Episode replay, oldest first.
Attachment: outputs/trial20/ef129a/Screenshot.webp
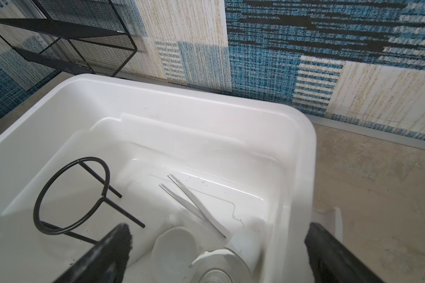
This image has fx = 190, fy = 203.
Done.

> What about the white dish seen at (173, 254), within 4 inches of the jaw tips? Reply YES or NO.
NO
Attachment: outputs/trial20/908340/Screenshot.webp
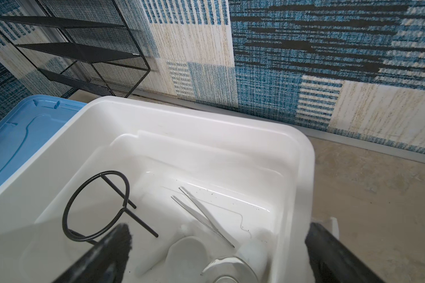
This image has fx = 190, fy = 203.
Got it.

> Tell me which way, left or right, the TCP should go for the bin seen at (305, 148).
right
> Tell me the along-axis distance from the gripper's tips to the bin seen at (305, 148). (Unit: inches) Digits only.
3.7
